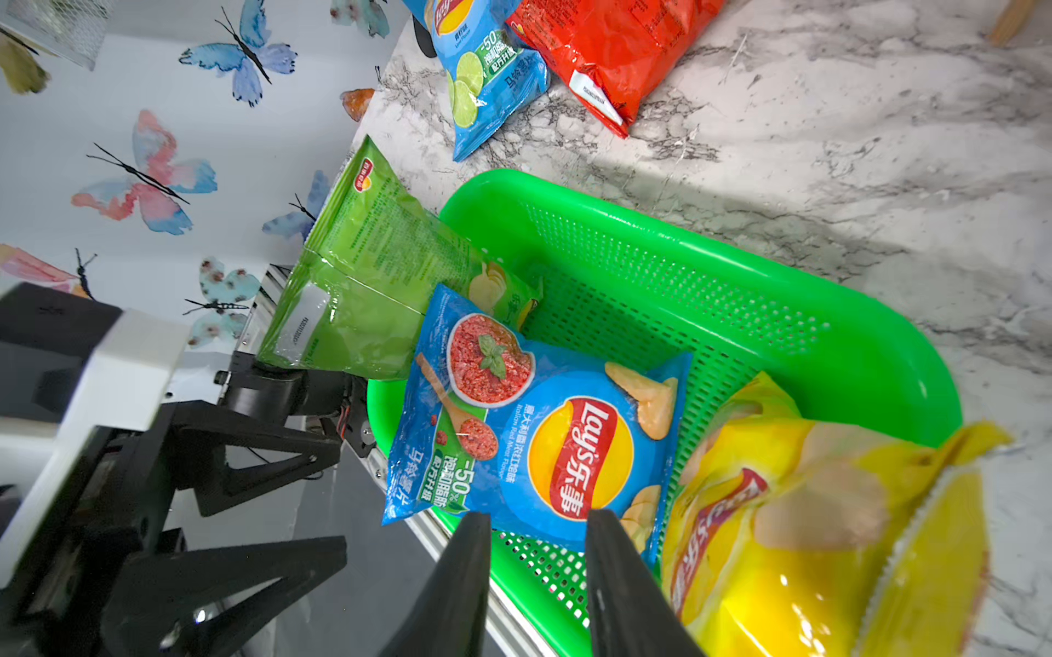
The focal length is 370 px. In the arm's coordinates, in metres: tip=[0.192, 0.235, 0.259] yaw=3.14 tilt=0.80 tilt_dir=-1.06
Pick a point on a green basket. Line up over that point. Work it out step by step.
Green basket: at (652, 293)
Where the gripper would land: (646, 462)
Offset right in the image ≈ 0.000 m
Offset up in the image ≈ 0.125 m
Image right, in the arm's axes = (cos(yaw), sin(yaw)) = (cos(3.14), sin(3.14)) = (-1.000, 0.002)
Image up, in the arm's axes = (-sin(yaw), cos(yaw)) = (-0.002, -1.000)
Move = offset right × image right + offset up × image up = 0.000 × (-1.000, 0.002) + 0.125 × (-0.002, -1.000) = (0.000, -0.125) m
Target = tip + move = (0.192, 0.235) + (0.000, -0.125) = (0.192, 0.110) m
Length of the move = √(0.000² + (-0.125)²) = 0.125 m
Lined up before the move (within 0.02 m)? 0.125 ≥ 0.02, so no
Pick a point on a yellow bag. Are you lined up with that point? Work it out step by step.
Yellow bag: at (827, 548)
Where the gripper would land: (646, 462)
Offset right in the image ≈ 0.071 m
Offset up in the image ≈ -0.008 m
Image right, in the arm's axes = (cos(yaw), sin(yaw)) = (cos(3.14), sin(3.14)) = (-1.000, 0.002)
Image up, in the arm's axes = (-sin(yaw), cos(yaw)) = (-0.002, -1.000)
Move = offset right × image right + offset up × image up = 0.071 × (-1.000, 0.002) + (-0.008) × (-0.002, -1.000) = (-0.071, 0.008) m
Target = tip + move = (0.192, 0.235) + (-0.071, 0.008) = (0.121, 0.243) m
Length of the move = √((-0.071)² + 0.008²) = 0.071 m
Lined up (within 0.02 m)? 0.071 ≥ 0.02, so no
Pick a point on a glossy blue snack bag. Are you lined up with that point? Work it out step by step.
Glossy blue snack bag: at (538, 434)
Where the gripper would land: (646, 462)
Offset right in the image ≈ -0.058 m
Offset up in the image ≈ 0.016 m
Image right, in the arm's axes = (cos(yaw), sin(yaw)) = (cos(3.14), sin(3.14)) = (-1.000, 0.002)
Image up, in the arm's axes = (-sin(yaw), cos(yaw)) = (-0.002, -1.000)
Move = offset right × image right + offset up × image up = -0.058 × (-1.000, 0.002) + 0.016 × (-0.002, -1.000) = (0.058, -0.016) m
Target = tip + move = (0.192, 0.235) + (0.058, -0.016) = (0.250, 0.219) m
Length of the move = √(0.058² + (-0.016)²) = 0.060 m
Lined up (within 0.02 m)? 0.060 ≥ 0.02, so no
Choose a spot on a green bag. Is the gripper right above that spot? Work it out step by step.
Green bag: at (381, 249)
Where the gripper would land: (646, 462)
Offset right in the image ≈ -0.158 m
Offset up in the image ≈ 0.133 m
Image right, in the arm's axes = (cos(yaw), sin(yaw)) = (cos(3.14), sin(3.14)) = (-1.000, 0.002)
Image up, in the arm's axes = (-sin(yaw), cos(yaw)) = (-0.002, -1.000)
Move = offset right × image right + offset up × image up = -0.158 × (-1.000, 0.002) + 0.133 × (-0.002, -1.000) = (0.158, -0.133) m
Target = tip + move = (0.192, 0.235) + (0.158, -0.133) = (0.350, 0.102) m
Length of the move = √(0.158² + (-0.133)²) = 0.207 m
Lined up (within 0.02 m)? 0.207 ≥ 0.02, so no
